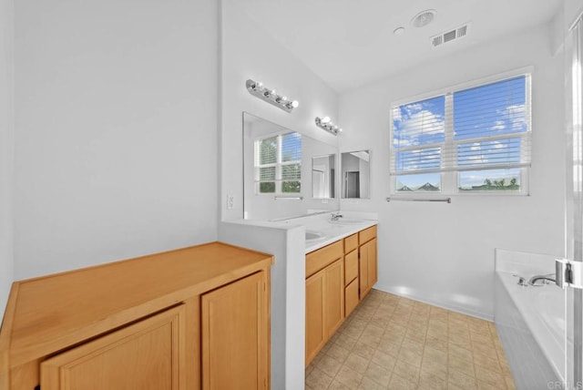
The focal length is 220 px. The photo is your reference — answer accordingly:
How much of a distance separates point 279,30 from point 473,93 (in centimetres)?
206

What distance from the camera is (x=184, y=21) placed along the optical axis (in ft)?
4.71

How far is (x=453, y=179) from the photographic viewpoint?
235 centimetres

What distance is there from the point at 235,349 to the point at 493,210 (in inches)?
101

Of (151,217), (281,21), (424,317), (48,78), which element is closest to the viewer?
(48,78)

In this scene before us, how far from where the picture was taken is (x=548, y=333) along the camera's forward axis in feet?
3.83

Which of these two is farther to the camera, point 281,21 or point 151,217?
point 281,21

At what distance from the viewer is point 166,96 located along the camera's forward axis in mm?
1342

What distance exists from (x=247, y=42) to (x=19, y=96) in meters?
1.47

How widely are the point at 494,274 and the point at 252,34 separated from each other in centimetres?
316

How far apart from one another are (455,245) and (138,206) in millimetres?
2883

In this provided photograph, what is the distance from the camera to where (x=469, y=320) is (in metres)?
2.18

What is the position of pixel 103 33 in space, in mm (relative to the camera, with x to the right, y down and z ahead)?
(-954, -820, 1108)

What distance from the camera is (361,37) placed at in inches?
81.4

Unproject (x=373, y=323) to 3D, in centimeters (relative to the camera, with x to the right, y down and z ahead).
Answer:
(79, 125, 212)

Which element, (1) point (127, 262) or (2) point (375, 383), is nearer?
(1) point (127, 262)

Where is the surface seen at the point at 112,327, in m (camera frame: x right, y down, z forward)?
(-0.54, 0.40, 0.66)

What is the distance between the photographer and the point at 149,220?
1.28 metres

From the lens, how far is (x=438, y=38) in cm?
208

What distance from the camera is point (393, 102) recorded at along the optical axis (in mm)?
2738

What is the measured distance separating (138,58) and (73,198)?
83 centimetres

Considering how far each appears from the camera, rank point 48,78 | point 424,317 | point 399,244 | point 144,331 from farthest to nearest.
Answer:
point 399,244
point 424,317
point 48,78
point 144,331

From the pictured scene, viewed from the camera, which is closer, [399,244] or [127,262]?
[127,262]
